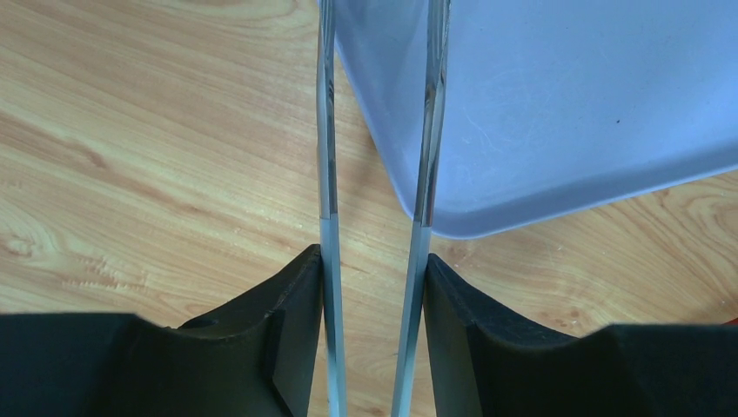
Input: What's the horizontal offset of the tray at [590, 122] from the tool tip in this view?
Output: Should be 10.0 cm to the right.
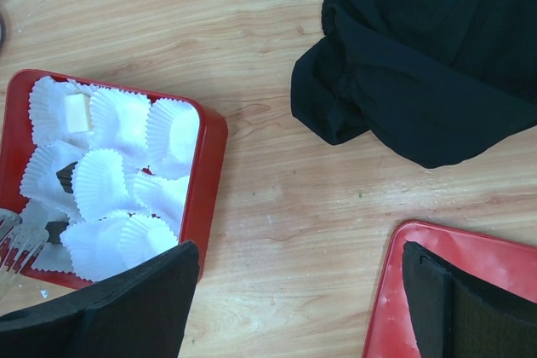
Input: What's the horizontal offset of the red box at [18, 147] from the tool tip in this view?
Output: Should be 27.2 cm to the left.
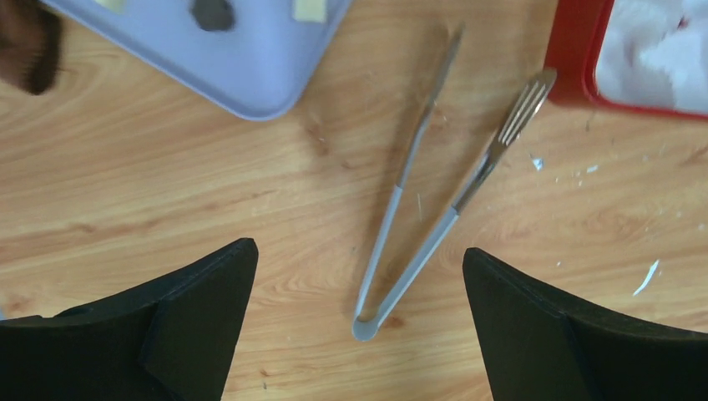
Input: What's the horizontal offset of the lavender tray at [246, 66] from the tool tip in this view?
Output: Should be 8.4 cm to the left.
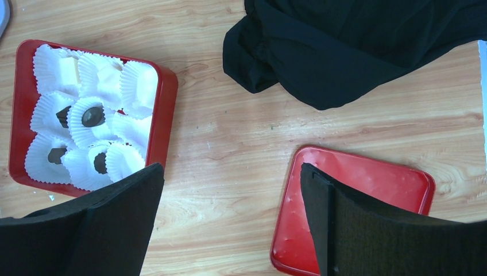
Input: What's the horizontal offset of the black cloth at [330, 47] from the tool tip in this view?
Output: Should be 9.5 cm to the right.
